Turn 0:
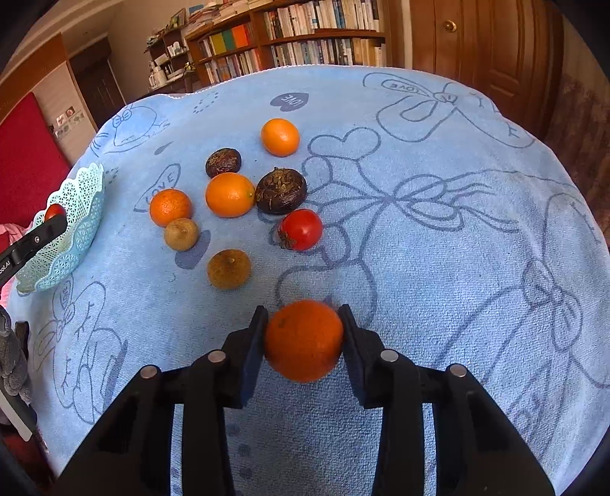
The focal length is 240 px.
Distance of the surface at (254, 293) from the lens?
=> Estimated at 14.4 centimeters.
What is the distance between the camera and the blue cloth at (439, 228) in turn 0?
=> The blue cloth at (439, 228) in turn 0 sits about 14.9 centimeters away.
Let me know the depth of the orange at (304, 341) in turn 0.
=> The depth is 9.0 centimeters.
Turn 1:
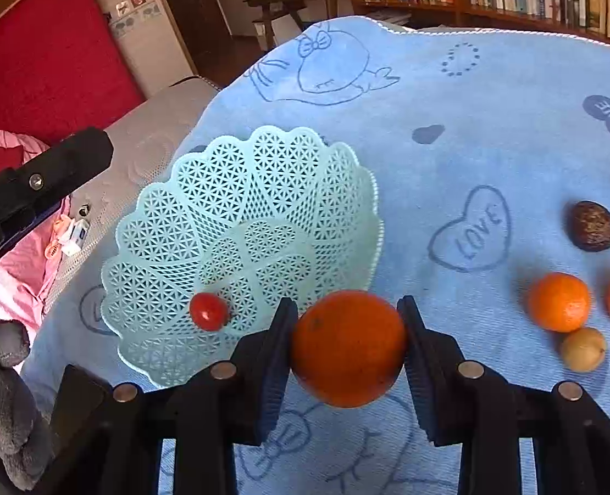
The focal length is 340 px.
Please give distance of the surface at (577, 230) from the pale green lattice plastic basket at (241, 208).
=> Approximately 27.6 centimeters.
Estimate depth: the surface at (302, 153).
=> Approximately 27.3 centimeters.
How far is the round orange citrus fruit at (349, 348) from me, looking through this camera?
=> I'd estimate 9.2 centimeters.
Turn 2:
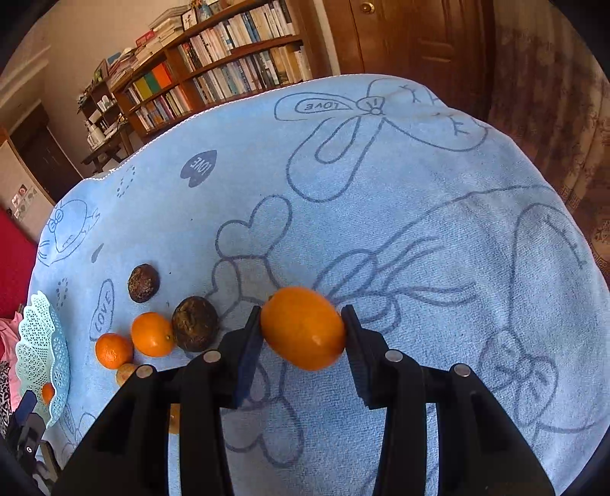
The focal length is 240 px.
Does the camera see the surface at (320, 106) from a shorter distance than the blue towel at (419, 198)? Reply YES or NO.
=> NO
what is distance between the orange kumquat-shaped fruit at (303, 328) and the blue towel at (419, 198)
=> It comes to 15.0 centimeters.
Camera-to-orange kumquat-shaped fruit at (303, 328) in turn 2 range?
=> I'd estimate 9.6 centimeters.
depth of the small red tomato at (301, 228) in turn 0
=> Somewhere near 14.4 centimeters.
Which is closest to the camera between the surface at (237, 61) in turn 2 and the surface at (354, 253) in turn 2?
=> Closer: the surface at (354, 253) in turn 2
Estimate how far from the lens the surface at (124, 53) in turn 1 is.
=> The depth is 272.2 centimeters.
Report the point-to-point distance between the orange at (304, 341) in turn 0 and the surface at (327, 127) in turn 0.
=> 23.6 centimeters
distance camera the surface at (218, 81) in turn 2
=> Maybe 103.8 centimeters.
